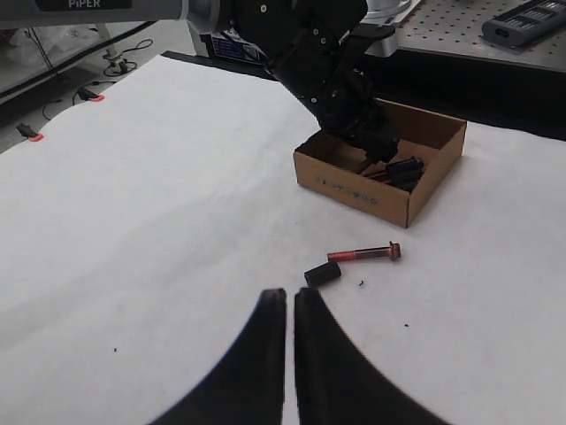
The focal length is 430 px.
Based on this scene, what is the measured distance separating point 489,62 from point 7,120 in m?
2.364

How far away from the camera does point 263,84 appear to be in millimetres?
740

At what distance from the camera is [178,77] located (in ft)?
2.630

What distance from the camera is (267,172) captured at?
22.48 inches

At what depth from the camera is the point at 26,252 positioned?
1.717ft

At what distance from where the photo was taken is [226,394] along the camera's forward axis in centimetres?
6.9

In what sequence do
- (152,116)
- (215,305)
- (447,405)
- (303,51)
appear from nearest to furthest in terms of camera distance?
(447,405) < (303,51) < (215,305) < (152,116)

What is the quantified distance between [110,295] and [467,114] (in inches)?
20.45

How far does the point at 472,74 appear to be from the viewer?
617 mm

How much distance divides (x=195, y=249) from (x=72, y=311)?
0.451 ft

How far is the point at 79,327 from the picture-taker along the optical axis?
1.433 feet

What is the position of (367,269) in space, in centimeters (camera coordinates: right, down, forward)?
(8.1, 7.7, 43.9)

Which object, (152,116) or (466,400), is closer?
(466,400)

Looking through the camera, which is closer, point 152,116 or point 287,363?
point 287,363

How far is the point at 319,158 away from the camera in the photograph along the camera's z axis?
0.557m

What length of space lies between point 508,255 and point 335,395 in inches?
16.43

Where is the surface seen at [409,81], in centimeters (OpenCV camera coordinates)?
(18.9, -17.4, 67.7)

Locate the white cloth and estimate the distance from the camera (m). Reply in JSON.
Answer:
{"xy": [133, 221], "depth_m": 0.537}
